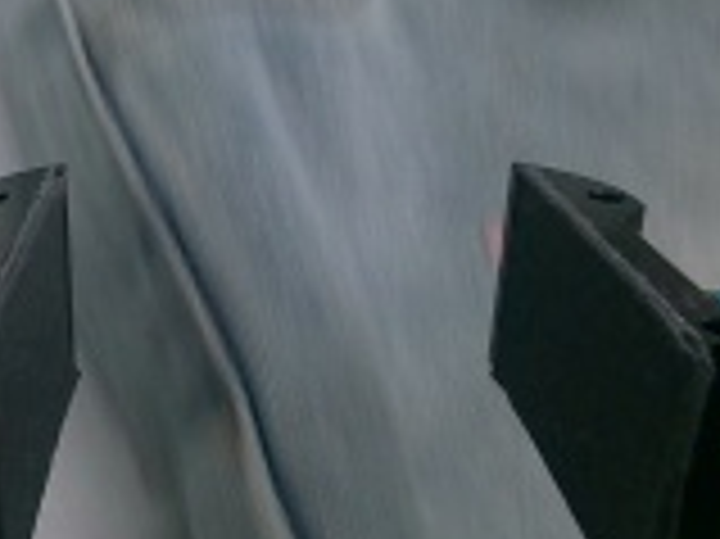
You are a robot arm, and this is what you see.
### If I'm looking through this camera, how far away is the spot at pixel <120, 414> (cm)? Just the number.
10.7

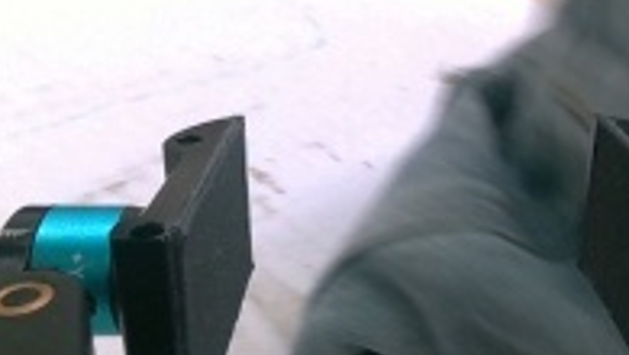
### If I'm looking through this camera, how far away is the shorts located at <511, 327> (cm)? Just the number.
14.3

